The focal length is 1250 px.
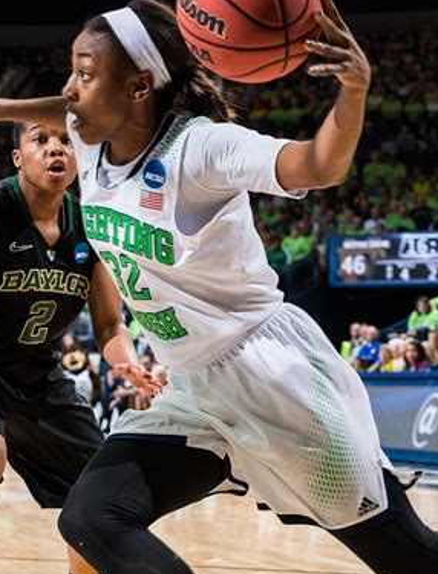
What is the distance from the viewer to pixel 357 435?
2902 mm

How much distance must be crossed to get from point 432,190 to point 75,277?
1721cm

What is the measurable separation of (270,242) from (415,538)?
16.6m

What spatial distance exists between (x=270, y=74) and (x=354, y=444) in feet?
2.90

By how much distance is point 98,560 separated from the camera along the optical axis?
8.83ft

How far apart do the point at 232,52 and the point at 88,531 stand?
3.68 feet

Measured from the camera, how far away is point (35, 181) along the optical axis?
4.09m

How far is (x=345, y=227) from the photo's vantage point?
63.5 feet

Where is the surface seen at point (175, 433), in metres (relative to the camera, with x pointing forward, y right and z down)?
(2.91, -0.10, 0.34)

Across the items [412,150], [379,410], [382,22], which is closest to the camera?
[379,410]

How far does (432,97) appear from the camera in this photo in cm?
2420

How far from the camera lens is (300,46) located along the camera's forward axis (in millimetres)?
2885

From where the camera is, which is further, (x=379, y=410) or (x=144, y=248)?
(x=379, y=410)

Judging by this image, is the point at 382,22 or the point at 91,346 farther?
the point at 382,22

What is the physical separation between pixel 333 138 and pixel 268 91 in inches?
947

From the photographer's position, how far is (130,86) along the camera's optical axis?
301cm

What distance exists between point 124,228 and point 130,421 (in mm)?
477

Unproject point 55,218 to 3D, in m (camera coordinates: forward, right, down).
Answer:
(4.20, -0.54, -0.23)

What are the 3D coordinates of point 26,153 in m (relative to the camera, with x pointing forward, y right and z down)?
(4.10, -0.63, -0.43)

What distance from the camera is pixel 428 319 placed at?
48.8 feet

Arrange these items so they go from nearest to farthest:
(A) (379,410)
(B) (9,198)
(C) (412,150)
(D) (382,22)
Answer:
(B) (9,198), (A) (379,410), (C) (412,150), (D) (382,22)

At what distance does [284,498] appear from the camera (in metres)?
2.93

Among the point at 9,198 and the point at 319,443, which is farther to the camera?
the point at 9,198
